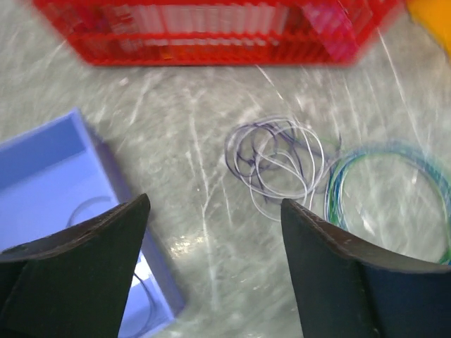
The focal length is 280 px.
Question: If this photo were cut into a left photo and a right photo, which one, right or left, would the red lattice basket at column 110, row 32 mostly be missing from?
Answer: Right

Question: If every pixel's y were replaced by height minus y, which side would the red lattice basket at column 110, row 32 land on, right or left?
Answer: Left

